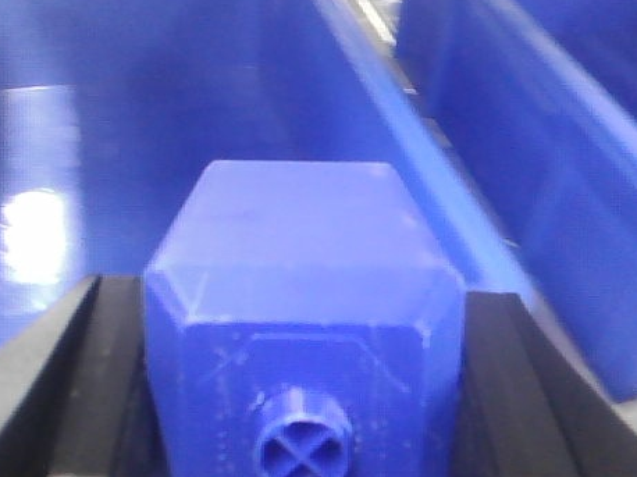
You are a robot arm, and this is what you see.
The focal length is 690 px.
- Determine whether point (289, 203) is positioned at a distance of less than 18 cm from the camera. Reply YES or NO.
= YES
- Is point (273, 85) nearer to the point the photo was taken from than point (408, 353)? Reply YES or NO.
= NO
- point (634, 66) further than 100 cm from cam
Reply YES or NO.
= NO
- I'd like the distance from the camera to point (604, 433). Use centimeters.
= 8.1
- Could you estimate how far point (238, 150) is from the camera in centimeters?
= 61.3
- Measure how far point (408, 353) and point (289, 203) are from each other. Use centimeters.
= 3.3
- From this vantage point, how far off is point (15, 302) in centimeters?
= 48.3
